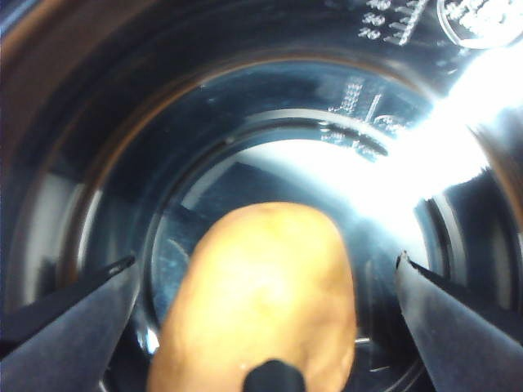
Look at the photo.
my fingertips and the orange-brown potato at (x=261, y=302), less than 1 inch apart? No.
